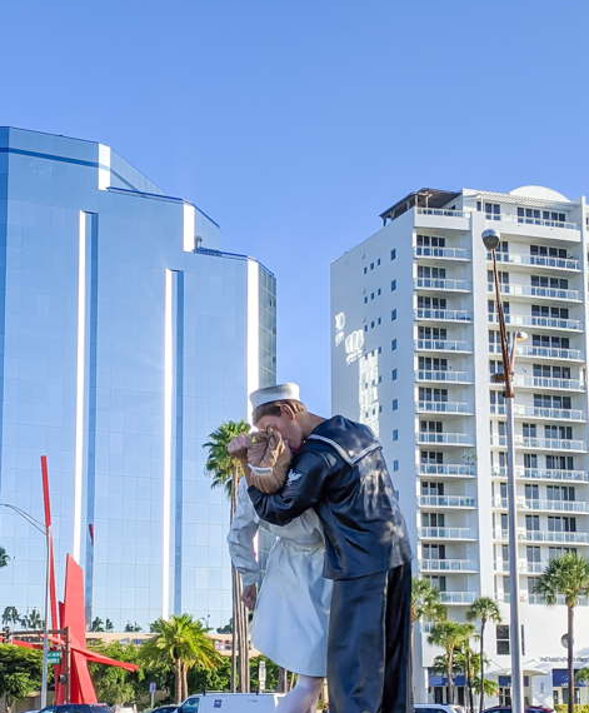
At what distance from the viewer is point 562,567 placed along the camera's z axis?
62.5 metres

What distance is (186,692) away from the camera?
73.7 m

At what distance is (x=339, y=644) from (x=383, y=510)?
3.27 feet

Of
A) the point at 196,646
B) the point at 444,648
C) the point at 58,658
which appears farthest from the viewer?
the point at 444,648

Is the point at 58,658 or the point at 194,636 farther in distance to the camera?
the point at 194,636

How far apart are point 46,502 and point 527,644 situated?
34470mm

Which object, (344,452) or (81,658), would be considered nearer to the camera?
(344,452)

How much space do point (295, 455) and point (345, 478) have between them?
394 millimetres

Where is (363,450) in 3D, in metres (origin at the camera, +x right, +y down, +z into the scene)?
(0.50, 0.69, 8.47)

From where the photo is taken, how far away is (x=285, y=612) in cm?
856

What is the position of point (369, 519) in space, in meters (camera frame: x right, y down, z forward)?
(0.53, 1.16, 8.28)

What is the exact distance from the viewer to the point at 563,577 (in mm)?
61970

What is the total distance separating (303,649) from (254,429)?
5.57 feet

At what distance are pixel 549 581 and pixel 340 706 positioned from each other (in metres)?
62.1

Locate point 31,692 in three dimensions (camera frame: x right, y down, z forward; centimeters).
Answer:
(-1725, 2207, 7573)

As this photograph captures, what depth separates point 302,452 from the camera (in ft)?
27.3

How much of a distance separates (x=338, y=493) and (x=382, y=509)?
1.17 feet

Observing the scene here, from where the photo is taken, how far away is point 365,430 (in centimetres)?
878

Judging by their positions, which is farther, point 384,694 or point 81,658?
point 81,658

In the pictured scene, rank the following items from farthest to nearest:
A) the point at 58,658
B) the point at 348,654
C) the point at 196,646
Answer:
the point at 196,646, the point at 58,658, the point at 348,654

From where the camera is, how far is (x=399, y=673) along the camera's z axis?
8.39 meters

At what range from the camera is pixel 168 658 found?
67395 millimetres

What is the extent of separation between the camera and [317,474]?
816 cm
